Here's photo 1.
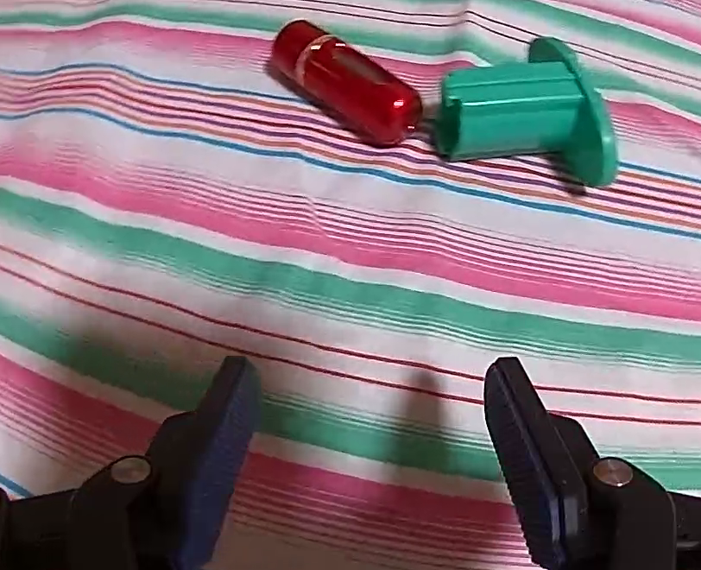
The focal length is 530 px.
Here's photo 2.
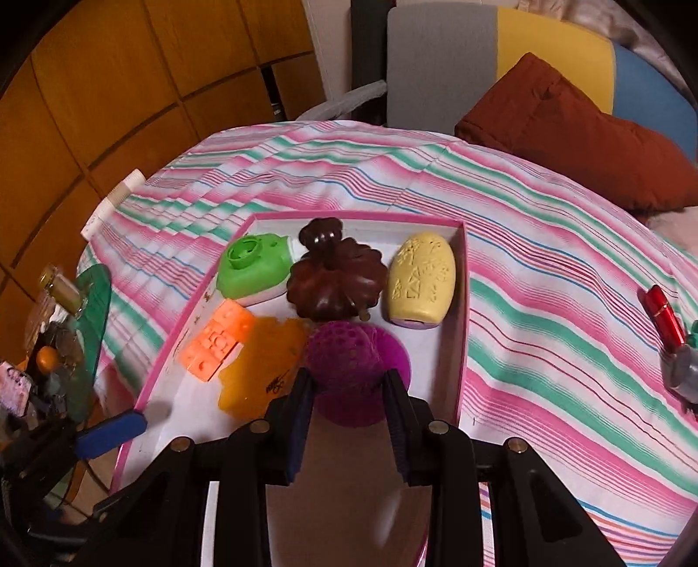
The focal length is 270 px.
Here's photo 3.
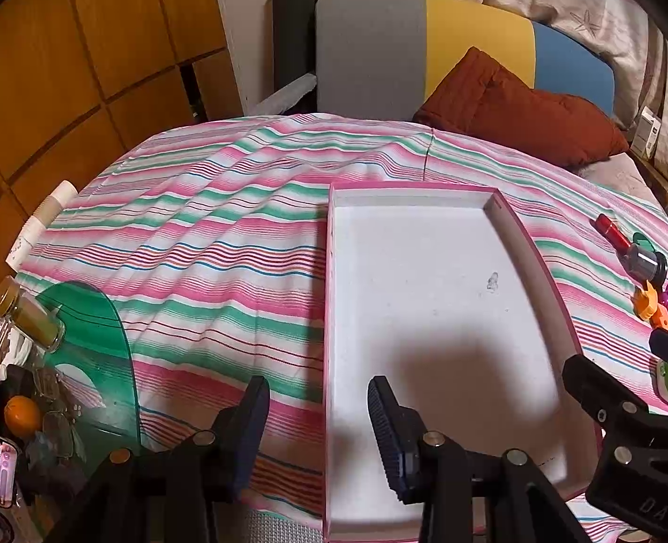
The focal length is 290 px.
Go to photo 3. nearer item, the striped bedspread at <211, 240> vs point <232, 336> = point <232, 336>
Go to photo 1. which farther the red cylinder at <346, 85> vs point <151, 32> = point <151, 32>
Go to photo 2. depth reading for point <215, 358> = 165mm
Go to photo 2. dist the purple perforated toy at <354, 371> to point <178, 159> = 778mm
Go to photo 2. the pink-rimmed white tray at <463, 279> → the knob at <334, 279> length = 77mm
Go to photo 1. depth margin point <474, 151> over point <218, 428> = 96mm
